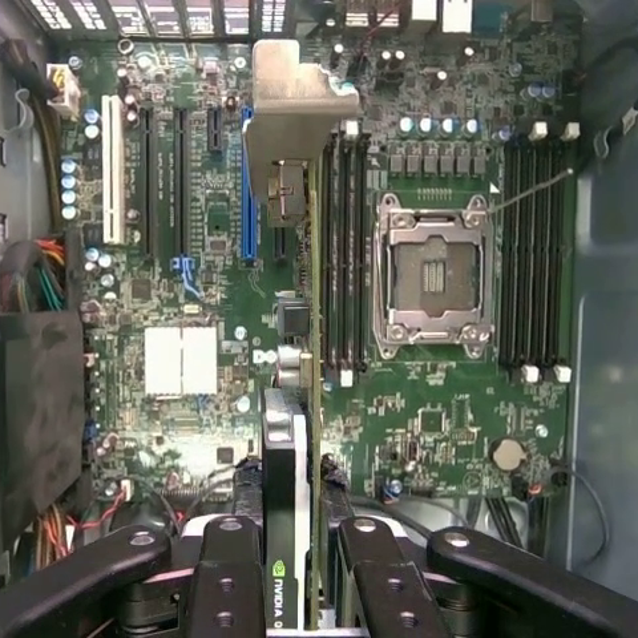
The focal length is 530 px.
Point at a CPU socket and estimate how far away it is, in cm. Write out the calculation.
Pixel: (431, 251)
Edges: (433, 209), (433, 343)
Span in pixels = 343 - 209 = 134 px
Real span ≈ 8.4 cm
Depth = focal length × real span / span in pixels = 530 × 8.4 / 134 = 33.2 cm
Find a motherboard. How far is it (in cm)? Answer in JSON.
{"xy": [445, 372], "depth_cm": 33.5}
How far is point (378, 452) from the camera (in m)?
0.337
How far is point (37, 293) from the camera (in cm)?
27.5
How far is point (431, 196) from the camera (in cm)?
32.6
